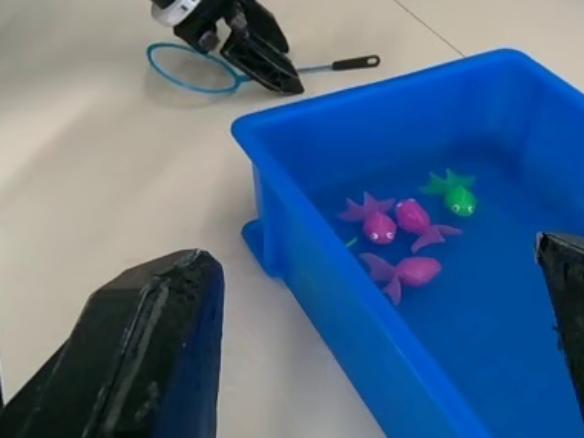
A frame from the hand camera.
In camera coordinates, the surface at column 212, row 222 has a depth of 0.375 meters.
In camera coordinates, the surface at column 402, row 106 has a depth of 0.342 meters.
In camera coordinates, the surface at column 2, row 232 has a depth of 0.376 meters.
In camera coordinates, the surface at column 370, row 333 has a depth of 0.237 meters.
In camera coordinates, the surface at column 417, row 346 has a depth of 0.213 meters.
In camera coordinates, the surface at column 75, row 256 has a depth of 0.361 meters.
